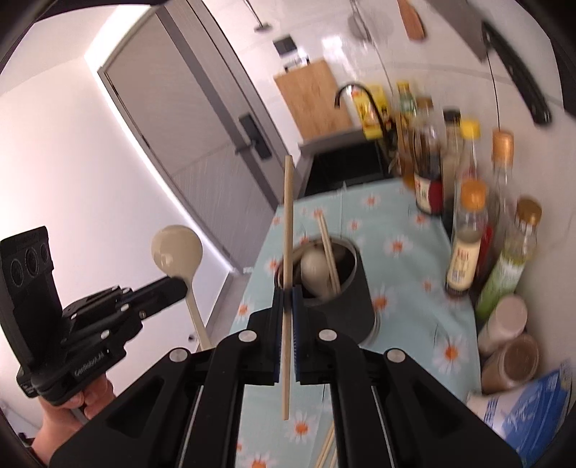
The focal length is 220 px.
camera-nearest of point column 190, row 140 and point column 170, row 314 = point column 190, row 140
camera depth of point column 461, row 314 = 10 inches
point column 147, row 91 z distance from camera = 36 inches
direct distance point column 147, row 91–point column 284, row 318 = 59 inches
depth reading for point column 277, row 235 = 25 inches
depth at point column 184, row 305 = 58 inches
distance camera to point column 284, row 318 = 5 inches
